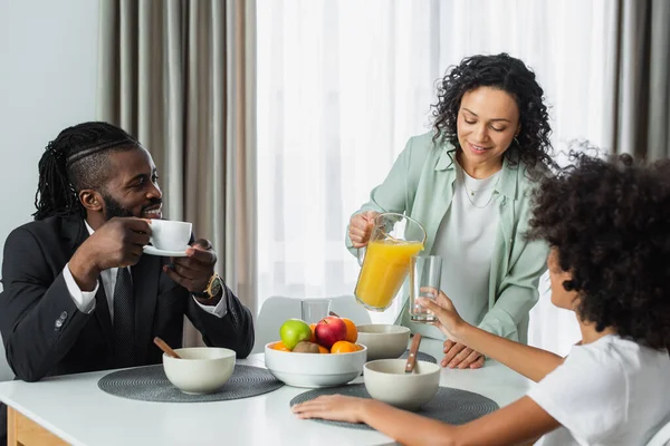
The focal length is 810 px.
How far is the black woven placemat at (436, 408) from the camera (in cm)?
150.3
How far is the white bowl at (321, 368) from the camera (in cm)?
158.8
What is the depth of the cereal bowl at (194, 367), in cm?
151.2
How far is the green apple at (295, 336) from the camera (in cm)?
163.1
